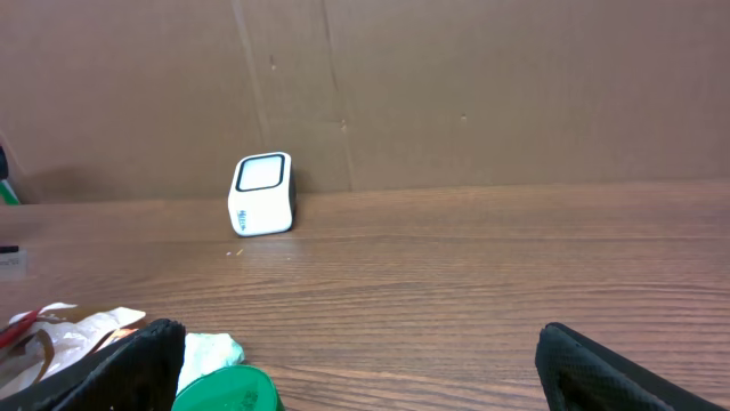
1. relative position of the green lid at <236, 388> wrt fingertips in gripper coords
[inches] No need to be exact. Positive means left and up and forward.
[+3, -4, +3]
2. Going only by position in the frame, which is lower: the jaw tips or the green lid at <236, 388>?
the green lid at <236, 388>
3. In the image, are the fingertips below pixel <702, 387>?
no
